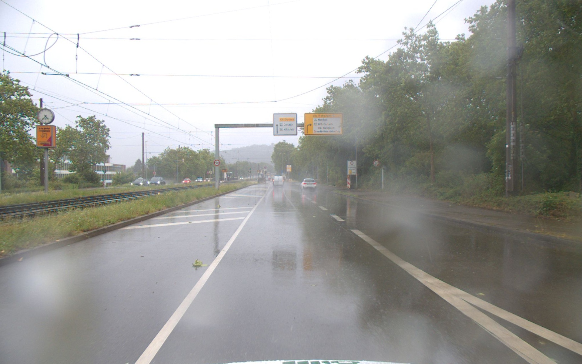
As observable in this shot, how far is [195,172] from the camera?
45.8 metres

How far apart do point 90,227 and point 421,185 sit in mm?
27004

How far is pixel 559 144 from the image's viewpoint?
3771 centimetres

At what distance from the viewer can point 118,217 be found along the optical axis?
14864 millimetres

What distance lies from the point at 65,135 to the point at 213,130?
111ft

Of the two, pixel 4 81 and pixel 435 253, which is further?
pixel 4 81

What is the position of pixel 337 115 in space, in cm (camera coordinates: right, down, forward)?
(395, -571, 4597)

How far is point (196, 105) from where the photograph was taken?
149 ft

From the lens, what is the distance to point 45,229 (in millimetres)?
10707

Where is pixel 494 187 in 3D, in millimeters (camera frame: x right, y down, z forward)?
(10051, 426, 24805)

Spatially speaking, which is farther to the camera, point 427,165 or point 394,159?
point 394,159

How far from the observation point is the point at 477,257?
9871mm

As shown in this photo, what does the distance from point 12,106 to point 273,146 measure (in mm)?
32662

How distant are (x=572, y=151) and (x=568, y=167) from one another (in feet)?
3.86

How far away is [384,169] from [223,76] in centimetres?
1716

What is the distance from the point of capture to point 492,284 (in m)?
7.23

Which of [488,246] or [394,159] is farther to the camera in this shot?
[394,159]

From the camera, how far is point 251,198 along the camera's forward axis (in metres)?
46.2

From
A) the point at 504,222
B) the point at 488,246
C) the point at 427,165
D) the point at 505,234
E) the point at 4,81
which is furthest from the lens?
the point at 4,81

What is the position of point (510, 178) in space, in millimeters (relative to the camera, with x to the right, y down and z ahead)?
(9892, -23, 22489)

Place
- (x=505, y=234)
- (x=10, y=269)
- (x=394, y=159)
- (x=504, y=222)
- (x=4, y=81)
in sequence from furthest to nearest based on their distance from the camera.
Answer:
(x=4, y=81) → (x=394, y=159) → (x=504, y=222) → (x=505, y=234) → (x=10, y=269)

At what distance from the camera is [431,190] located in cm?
3172

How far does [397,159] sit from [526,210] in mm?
23663
